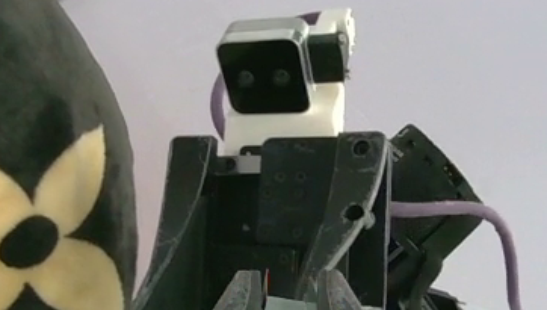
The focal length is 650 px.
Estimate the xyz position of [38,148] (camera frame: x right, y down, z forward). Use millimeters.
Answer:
(-128, -3, 363)

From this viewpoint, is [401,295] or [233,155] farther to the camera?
[401,295]

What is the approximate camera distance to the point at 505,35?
80.7cm

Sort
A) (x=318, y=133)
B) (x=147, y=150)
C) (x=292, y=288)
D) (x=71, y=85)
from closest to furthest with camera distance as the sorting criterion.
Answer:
(x=292, y=288) → (x=318, y=133) → (x=71, y=85) → (x=147, y=150)

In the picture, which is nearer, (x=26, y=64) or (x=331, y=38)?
(x=331, y=38)

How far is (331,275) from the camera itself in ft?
0.453

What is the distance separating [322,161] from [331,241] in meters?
0.057

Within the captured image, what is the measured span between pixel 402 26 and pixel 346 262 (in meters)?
0.611

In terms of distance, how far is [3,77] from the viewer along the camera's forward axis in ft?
1.130

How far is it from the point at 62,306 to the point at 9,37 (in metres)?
0.151

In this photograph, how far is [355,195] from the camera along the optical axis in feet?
0.879

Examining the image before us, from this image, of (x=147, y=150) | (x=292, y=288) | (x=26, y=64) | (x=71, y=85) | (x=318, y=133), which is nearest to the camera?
(x=292, y=288)

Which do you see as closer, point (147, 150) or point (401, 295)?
point (401, 295)

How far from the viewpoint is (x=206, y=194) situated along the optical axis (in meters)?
0.300

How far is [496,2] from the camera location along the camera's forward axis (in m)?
0.814

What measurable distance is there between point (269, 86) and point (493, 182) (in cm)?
54.3

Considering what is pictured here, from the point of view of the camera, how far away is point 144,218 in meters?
0.853

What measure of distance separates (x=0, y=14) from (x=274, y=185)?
172 millimetres

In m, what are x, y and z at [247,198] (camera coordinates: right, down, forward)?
(-0.012, 0.022, 0.316)

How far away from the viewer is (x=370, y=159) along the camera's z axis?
0.278 meters

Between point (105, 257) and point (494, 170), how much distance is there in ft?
1.776

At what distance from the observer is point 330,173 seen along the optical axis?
0.975 ft

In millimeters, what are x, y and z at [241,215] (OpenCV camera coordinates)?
(-15, 29, 313)
